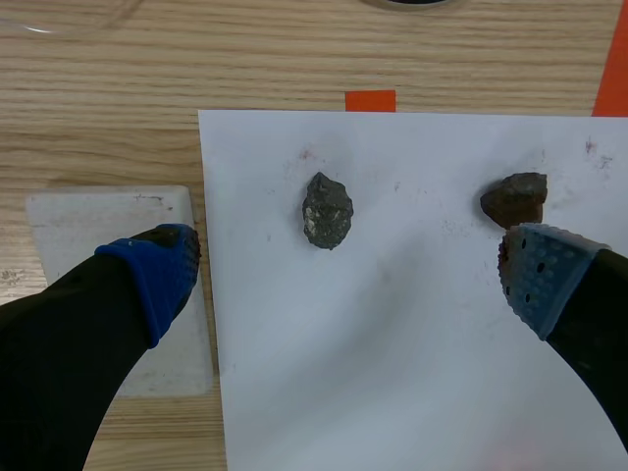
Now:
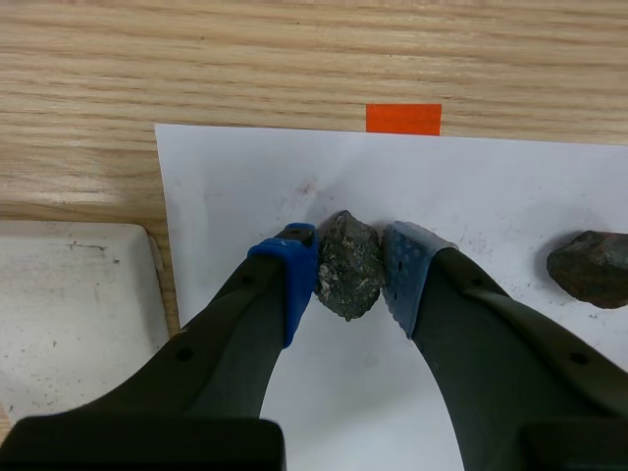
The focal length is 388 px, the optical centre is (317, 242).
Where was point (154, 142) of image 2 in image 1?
[197, 123]
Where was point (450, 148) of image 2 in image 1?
[404, 121]
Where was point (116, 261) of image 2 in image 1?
[170, 208]
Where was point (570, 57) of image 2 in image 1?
[475, 56]
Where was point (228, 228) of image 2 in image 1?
[248, 186]
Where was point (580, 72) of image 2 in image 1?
[483, 66]
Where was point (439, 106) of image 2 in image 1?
[393, 91]
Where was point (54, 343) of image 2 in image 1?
hidden
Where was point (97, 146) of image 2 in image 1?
[155, 128]
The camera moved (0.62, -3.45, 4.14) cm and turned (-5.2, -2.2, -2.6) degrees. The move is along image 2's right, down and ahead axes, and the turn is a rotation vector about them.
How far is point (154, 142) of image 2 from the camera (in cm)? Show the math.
Match in image 1: (197, 123)
Lens distortion: small
Without the rotation = (197, 123) rotated by (5.2, 2.2, 2.6) degrees = (216, 80)
Disparity in x = 216 - 154 = 62 px
Pixels from centre = 216 - 317 = -101 px
Depth = (focal length * move right - pixels from centre * move ahead) / disparity = (388 * 0.62 - (-101) * 4.14) / 62 = (240.56 - (-418.14)) / 62 = 658.7 / 62 = 10.6 cm
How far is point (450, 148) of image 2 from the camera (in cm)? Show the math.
Match in image 1: (404, 121)
Lens distortion: small
Without the rotation = (404, 121) rotated by (5.2, 2.2, 2.6) degrees = (429, 84)
Disparity in y = 84 - 148 = -64 px
Pixels from centre = 84 - 242 = -158 px
Depth = (focal length * move down - pixels from centre * move ahead) / disparity = (388 * (-3.45) - (-158) * 4.14) / (-64) = (-1338.6 - (-654.12)) / (-64) = -684.48 / (-64) = 10.7 cm
